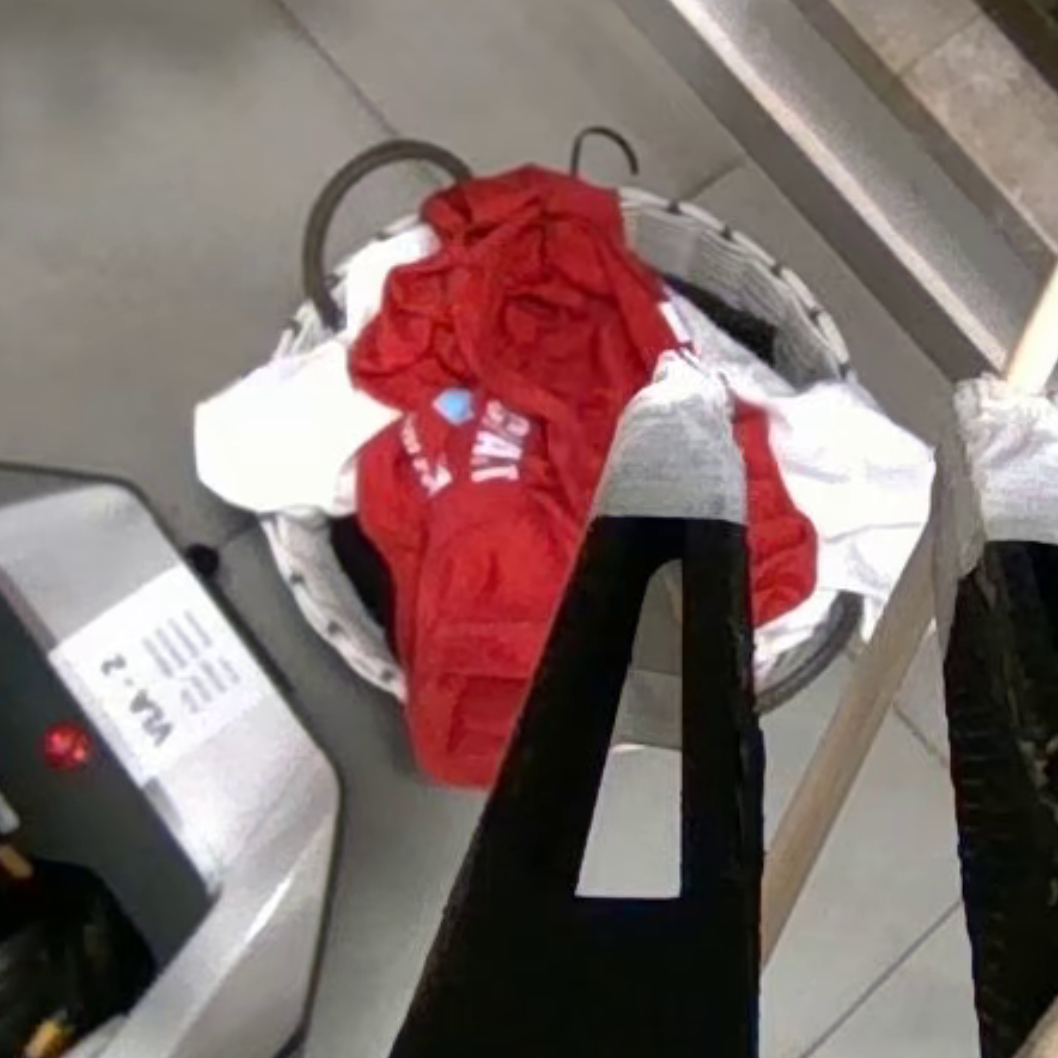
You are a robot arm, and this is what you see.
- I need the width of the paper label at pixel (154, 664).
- 0.094 m
